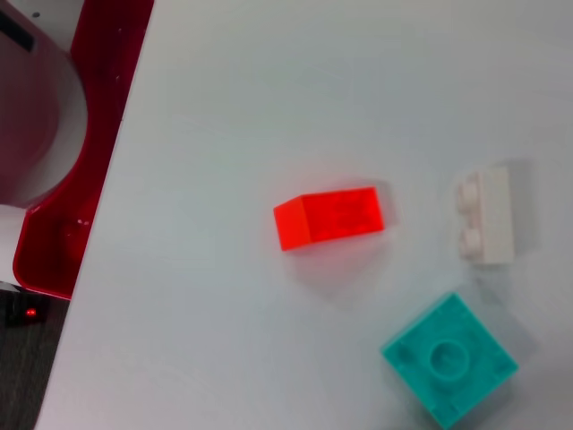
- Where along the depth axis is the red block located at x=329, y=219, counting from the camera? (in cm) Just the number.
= 18
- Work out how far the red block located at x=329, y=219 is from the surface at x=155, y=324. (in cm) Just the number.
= 7
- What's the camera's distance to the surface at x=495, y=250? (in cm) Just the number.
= 18
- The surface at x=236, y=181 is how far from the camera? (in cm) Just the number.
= 19
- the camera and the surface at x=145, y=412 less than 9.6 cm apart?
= No.
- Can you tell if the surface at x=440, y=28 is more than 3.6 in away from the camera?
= Yes.
